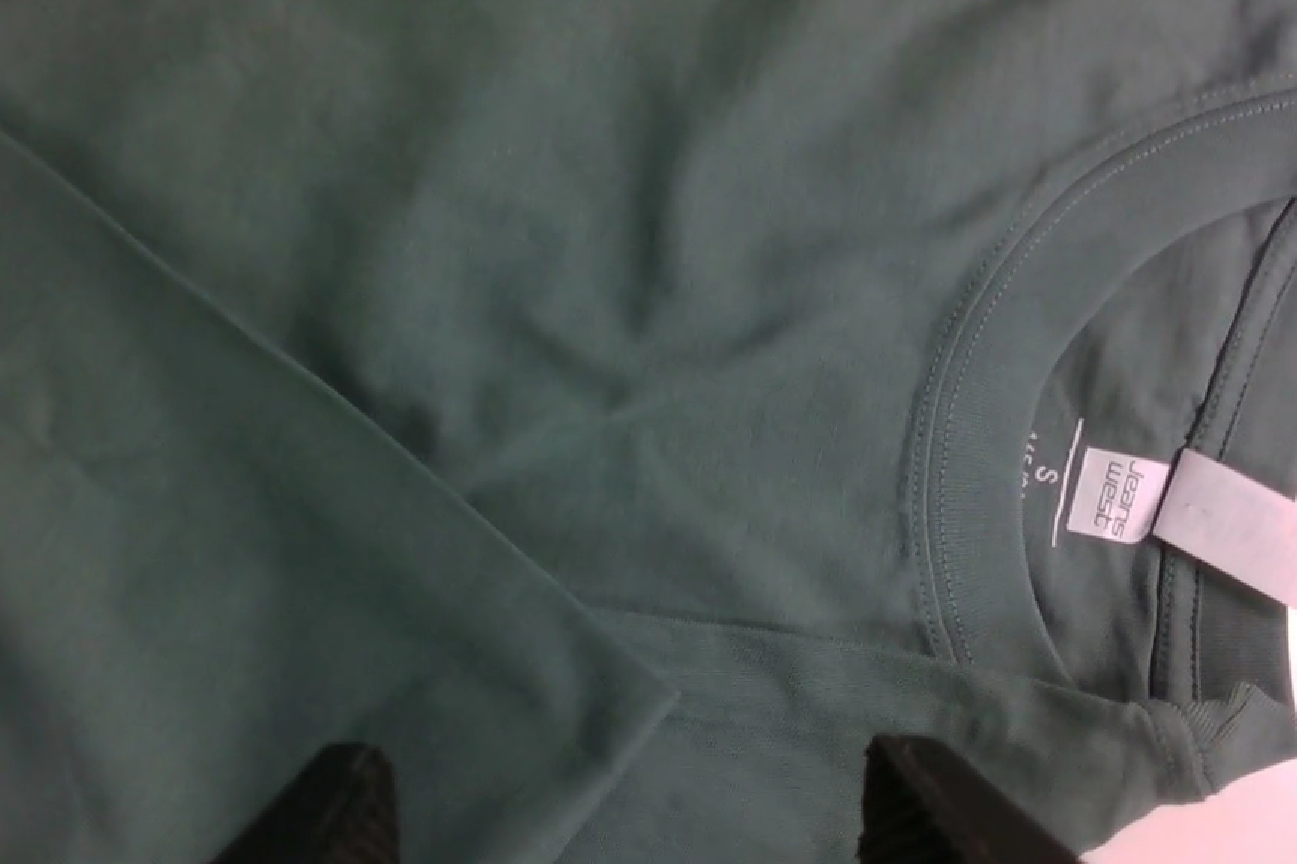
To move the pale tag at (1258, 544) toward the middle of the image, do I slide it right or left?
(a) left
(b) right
a
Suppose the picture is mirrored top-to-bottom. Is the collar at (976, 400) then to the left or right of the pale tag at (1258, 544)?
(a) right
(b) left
b
